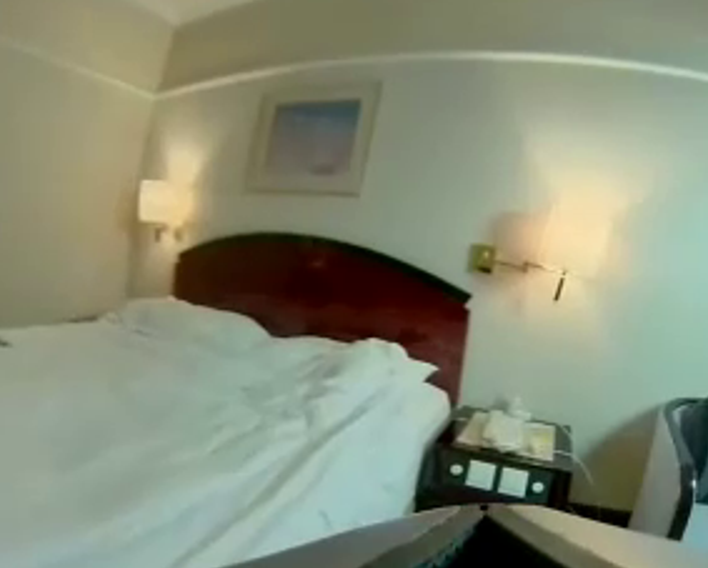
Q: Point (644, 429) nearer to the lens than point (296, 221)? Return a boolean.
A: true
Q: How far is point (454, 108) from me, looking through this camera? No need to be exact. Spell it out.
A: one hundred seventy-five centimetres
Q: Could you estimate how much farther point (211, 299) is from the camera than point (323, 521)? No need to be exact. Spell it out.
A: one hundred seventy-five centimetres
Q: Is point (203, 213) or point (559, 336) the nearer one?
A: point (559, 336)
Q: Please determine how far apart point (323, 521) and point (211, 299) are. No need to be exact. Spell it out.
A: one hundred ninety-seven centimetres
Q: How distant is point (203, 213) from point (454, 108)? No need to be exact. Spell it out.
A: one hundred seventy-one centimetres
